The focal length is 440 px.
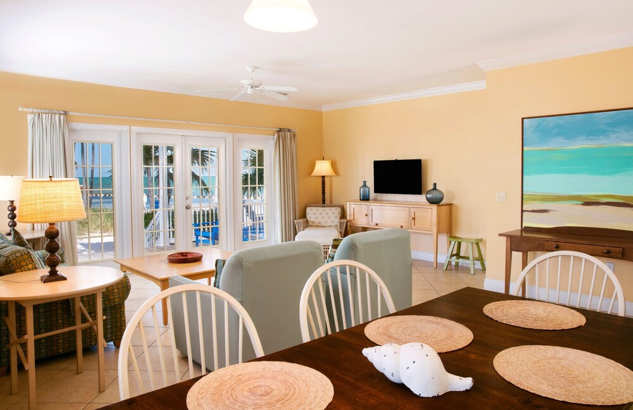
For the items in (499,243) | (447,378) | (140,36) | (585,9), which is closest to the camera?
(447,378)

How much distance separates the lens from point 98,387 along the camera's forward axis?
287cm

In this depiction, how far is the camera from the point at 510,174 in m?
4.91

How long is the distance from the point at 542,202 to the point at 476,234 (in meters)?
1.72

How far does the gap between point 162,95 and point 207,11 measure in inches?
121

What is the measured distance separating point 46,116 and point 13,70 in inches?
23.3

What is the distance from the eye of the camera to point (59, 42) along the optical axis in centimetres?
431

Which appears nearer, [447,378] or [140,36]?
[447,378]

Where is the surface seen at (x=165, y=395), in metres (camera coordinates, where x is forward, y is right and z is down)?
(1.16, -0.39, 0.50)

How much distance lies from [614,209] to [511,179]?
3.34 feet

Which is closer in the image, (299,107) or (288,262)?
(288,262)

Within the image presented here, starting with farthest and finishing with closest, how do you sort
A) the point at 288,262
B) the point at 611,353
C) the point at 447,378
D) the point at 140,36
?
the point at 140,36
the point at 288,262
the point at 611,353
the point at 447,378

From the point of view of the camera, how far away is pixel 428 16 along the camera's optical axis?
3.60 meters

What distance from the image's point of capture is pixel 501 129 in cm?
496

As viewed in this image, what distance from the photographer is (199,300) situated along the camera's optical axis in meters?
1.56

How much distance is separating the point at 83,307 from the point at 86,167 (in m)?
3.07

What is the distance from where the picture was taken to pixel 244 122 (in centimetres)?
718

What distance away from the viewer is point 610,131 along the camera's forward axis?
13.9ft

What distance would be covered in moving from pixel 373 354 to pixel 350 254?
183cm

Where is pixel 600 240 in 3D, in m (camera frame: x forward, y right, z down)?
(4.02, 2.57, 0.32)

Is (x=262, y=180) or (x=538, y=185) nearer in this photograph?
(x=538, y=185)

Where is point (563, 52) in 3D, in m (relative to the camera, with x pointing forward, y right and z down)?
(4.49, 2.49, -1.54)

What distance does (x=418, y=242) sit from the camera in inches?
278
